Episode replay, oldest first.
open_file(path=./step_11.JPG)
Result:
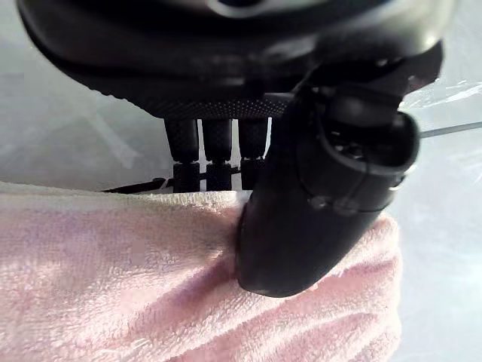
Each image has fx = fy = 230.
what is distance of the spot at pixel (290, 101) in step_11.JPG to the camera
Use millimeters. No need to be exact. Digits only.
58
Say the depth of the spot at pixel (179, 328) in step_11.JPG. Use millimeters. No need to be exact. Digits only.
84
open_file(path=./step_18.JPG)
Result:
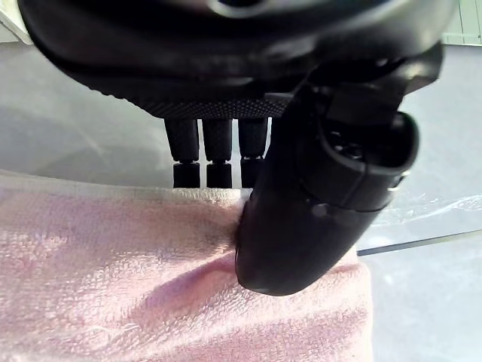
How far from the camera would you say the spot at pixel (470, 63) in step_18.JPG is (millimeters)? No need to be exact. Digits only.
247
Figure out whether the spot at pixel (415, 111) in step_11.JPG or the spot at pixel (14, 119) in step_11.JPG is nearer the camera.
spot at pixel (14, 119) in step_11.JPG
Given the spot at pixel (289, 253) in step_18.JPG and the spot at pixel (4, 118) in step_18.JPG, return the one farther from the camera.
spot at pixel (4, 118) in step_18.JPG
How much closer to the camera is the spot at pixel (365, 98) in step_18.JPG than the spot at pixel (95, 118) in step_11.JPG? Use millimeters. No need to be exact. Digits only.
98
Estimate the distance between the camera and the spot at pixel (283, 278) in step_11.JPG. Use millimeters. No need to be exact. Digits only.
76
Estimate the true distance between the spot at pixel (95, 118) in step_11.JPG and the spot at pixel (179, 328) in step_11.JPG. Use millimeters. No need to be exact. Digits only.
137
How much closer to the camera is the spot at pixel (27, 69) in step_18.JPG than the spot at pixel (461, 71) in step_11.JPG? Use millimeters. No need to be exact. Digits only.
31
